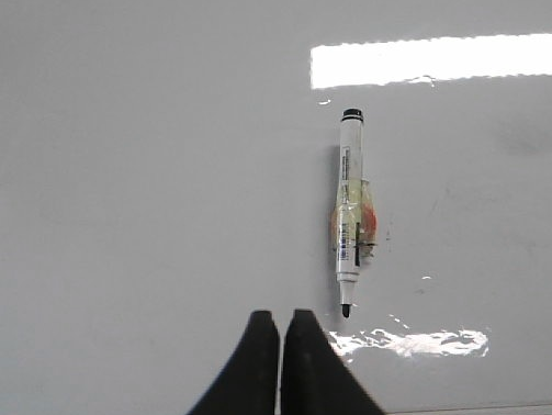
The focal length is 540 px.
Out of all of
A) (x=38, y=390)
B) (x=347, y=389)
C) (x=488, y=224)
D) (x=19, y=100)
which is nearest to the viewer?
(x=347, y=389)

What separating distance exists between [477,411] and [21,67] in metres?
0.39

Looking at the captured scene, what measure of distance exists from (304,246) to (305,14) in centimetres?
18.7

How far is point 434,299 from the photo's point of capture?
346 millimetres

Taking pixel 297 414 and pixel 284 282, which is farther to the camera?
pixel 284 282

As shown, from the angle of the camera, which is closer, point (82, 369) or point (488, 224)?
point (82, 369)

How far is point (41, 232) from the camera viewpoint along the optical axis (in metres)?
0.36

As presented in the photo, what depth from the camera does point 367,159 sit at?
1.240 feet

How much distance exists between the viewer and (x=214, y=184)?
370mm

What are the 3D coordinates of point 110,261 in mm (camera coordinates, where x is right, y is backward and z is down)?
(-106, -351, 35)

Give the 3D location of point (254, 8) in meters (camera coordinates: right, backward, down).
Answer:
(-0.017, -0.422, -0.156)

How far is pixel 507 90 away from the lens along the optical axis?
0.40 m

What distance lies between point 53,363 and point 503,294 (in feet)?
0.92

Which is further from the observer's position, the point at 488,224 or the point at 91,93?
the point at 91,93

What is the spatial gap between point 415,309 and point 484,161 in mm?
117

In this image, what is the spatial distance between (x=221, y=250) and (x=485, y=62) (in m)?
0.24

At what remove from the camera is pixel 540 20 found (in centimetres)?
41.8

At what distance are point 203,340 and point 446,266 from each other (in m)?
0.16

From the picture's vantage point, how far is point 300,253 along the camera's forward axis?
1.164 ft

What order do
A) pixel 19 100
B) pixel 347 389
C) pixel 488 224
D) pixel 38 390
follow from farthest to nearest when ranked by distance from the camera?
1. pixel 19 100
2. pixel 488 224
3. pixel 38 390
4. pixel 347 389

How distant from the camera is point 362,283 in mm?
349

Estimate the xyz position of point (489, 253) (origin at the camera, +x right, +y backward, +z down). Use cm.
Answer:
(14.0, -35.6, 3.0)

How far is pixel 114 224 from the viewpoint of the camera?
1.179 ft
